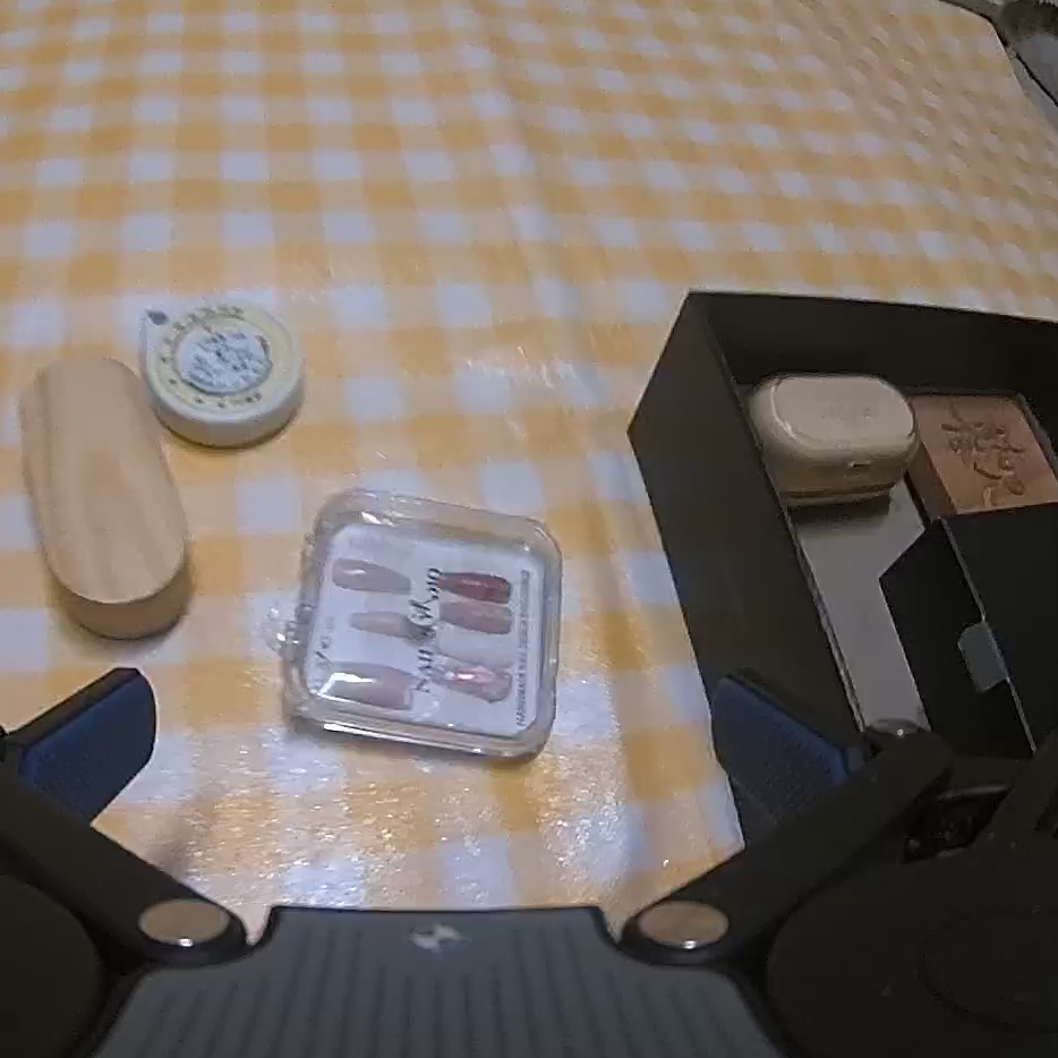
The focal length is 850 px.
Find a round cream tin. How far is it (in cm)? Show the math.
Location: (223, 374)
Endpoints: (146, 384), (301, 365)
Size in pixels = √((301 - 146)² + (384 - 365)²) = 156 px
Real size ≈ 4.9 cm
Depth = focal length · real size / size in pixels = 850 · 4.9 / 156 = 26.7 cm
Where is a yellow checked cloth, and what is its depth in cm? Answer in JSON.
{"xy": [436, 108], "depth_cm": 36.2}
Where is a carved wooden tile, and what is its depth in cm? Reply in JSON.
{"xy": [991, 453], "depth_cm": 28.8}
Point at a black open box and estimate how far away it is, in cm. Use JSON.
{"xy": [708, 470], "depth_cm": 23.4}
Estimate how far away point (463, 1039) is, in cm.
4.9
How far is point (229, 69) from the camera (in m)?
0.354
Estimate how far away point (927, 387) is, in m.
0.295
